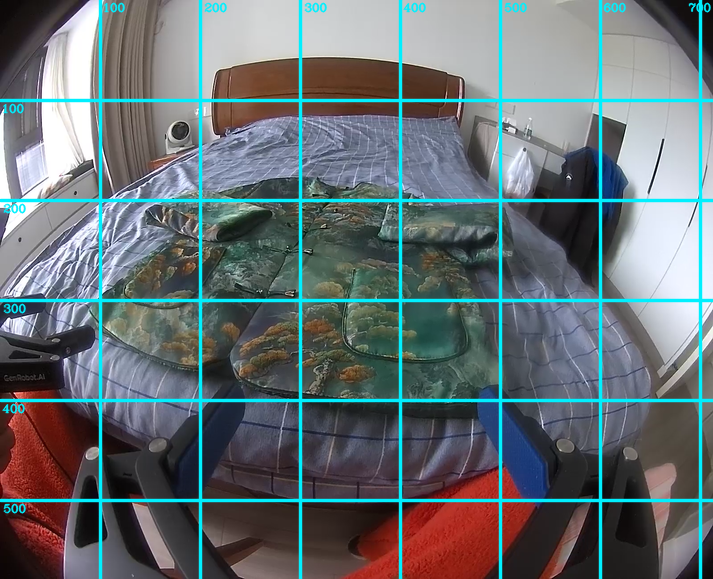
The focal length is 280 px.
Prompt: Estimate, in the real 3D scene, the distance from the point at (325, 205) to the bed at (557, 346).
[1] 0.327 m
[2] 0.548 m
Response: [2] 0.548 m

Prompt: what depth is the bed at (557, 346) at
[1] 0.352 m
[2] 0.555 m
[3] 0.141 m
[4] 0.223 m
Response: [1] 0.352 m

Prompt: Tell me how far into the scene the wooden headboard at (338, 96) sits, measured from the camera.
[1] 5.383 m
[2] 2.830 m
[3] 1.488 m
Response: [3] 1.488 m

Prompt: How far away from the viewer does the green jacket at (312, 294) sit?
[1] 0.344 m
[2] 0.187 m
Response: [1] 0.344 m

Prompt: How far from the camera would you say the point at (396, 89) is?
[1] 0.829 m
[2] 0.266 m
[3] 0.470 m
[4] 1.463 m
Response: [4] 1.463 m

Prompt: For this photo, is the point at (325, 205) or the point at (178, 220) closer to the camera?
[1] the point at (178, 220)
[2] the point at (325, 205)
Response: [1] the point at (178, 220)

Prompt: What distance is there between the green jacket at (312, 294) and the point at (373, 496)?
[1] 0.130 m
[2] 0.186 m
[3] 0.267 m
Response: [3] 0.267 m

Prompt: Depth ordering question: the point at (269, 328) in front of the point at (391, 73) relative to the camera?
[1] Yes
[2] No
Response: [1] Yes

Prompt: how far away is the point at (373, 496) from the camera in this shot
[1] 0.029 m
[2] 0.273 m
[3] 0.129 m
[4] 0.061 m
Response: [2] 0.273 m

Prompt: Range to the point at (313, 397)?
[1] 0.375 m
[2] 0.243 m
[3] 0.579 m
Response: [2] 0.243 m

